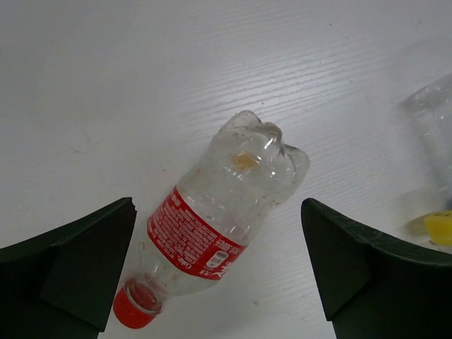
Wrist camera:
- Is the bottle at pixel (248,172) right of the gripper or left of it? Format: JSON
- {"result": "right"}
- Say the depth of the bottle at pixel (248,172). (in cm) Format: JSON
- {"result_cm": 16.0}
